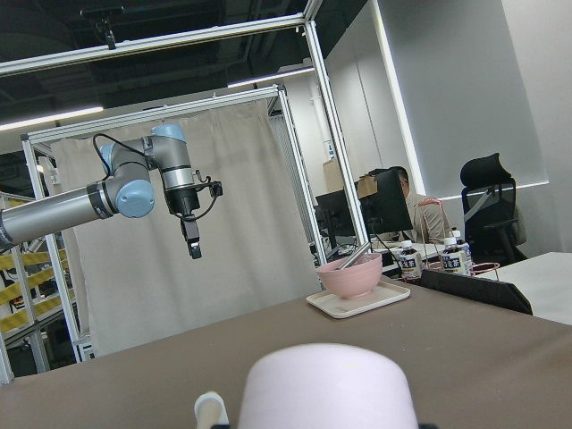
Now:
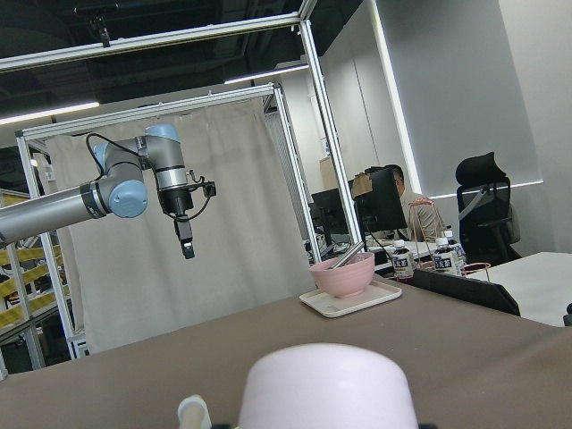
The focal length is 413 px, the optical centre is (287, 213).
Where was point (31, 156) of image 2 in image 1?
[37, 160]
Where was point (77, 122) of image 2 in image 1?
[81, 126]
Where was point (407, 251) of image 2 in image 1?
[414, 252]
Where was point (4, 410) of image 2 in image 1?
[10, 413]
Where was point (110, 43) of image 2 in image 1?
[115, 45]
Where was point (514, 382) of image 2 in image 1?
[530, 381]
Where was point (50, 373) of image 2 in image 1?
[57, 375]
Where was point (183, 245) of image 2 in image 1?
[190, 245]
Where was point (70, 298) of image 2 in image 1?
[75, 301]
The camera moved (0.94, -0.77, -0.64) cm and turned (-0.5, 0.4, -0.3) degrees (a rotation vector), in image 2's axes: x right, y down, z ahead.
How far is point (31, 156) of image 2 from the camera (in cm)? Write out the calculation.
Same point in image 1: (37, 160)
Lens distortion: small
Corrected for the turn = (37, 160) rotated by (0.5, -0.4, 0.3) degrees = (33, 155)
Disparity in x = 33 − 31 = 2 px, too small to triangulate
Depth by eye ≈ 189.6 cm
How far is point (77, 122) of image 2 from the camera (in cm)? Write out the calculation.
Same point in image 1: (81, 126)
Lens distortion: small
Corrected for the turn = (81, 126) rotated by (0.5, -0.4, 0.3) degrees = (77, 121)
Disparity in y = 121 − 122 = -1 px, too small to triangulate
Depth by eye ≈ 186.7 cm
